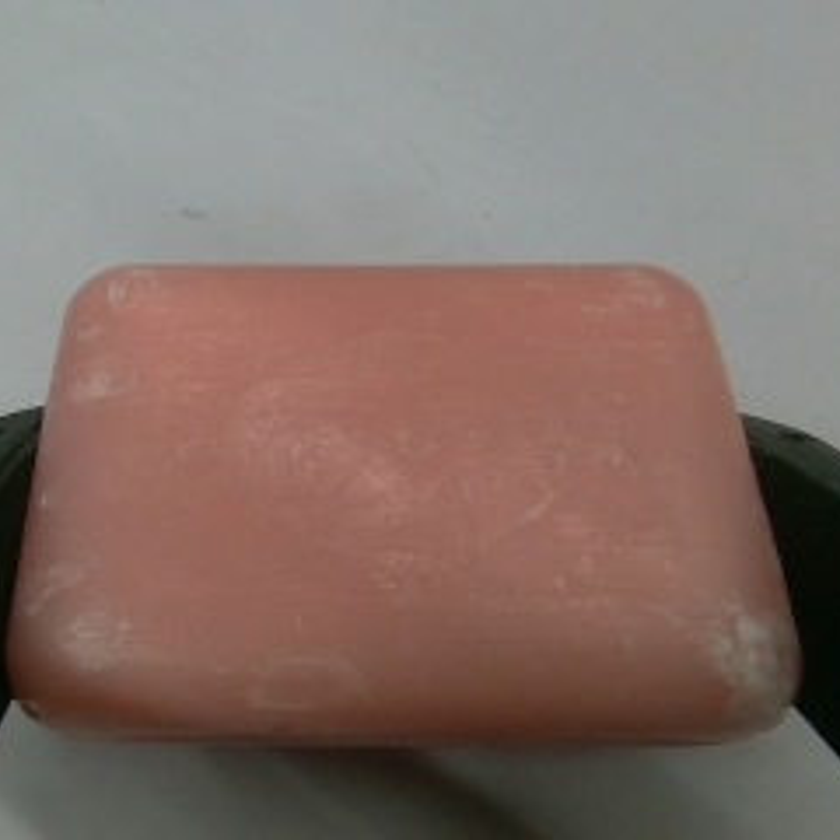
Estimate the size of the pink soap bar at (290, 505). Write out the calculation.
Actual span ≈ 7.2 cm
Endpoints: (33, 505), (761, 505)
Span in the image = 761 - 33 = 728 px
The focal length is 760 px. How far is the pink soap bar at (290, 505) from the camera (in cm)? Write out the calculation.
Depth = focal length · actual span / span in the image = 760 · 7.2 / 728 = 7.5 cm
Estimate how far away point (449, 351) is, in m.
0.082
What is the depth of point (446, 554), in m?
0.071
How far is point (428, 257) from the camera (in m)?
0.139
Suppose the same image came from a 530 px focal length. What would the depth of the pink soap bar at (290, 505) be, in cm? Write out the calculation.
Depth = focal length · actual span / span in the image = 530 · 7.2 / 728 = 5.2 cm
